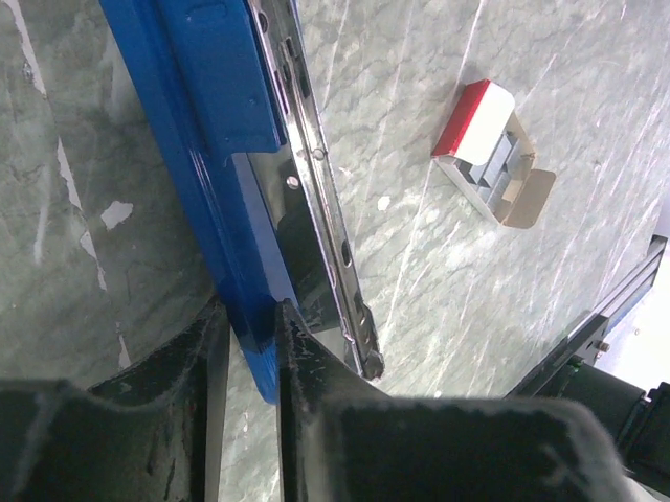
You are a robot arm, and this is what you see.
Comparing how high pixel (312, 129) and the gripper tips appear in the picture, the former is higher.
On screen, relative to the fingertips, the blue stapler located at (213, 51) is higher.
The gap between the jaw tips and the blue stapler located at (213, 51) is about 81 mm.
